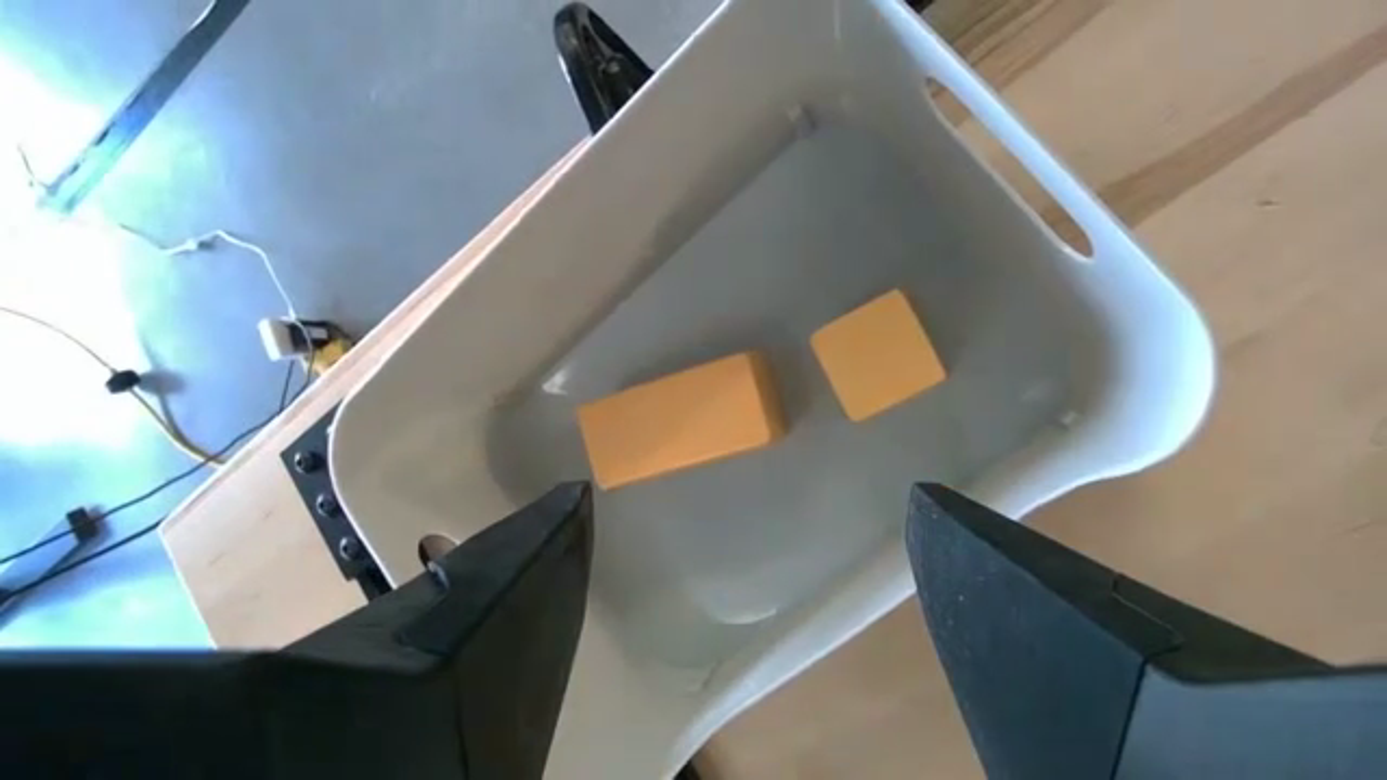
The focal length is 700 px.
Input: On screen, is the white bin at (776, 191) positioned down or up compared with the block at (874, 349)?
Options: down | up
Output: up
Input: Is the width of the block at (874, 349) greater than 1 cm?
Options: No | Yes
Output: Yes
